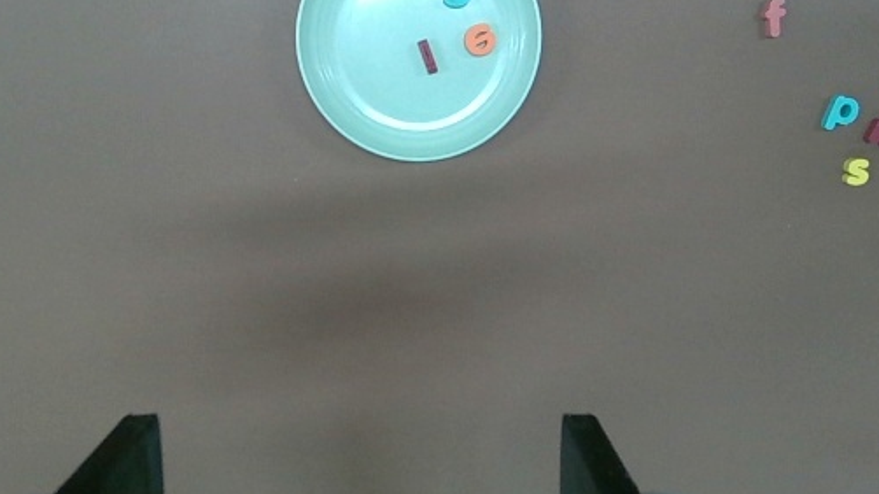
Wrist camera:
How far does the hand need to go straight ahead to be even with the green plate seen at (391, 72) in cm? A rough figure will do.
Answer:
42
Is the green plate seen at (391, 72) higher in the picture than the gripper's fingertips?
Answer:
yes
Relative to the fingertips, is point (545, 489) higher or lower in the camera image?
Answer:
lower
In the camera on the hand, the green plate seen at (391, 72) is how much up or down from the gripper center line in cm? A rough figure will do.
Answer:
up: 11
